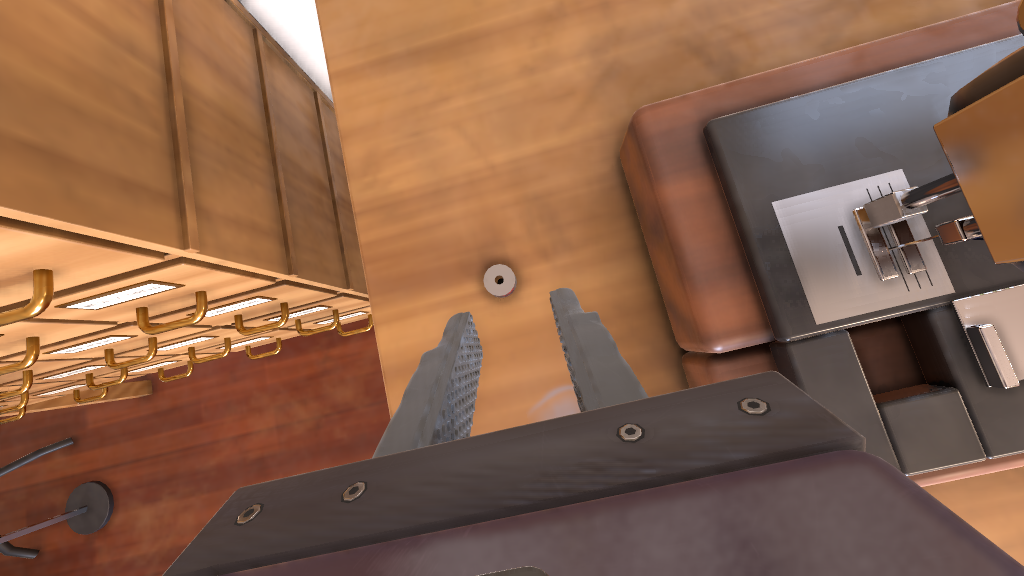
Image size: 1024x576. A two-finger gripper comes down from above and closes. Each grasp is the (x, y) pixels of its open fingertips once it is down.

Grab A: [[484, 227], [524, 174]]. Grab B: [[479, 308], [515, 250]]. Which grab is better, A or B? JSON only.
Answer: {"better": "B", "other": "misses"}

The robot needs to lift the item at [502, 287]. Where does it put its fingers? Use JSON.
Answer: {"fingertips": [[476, 302], [523, 259]]}

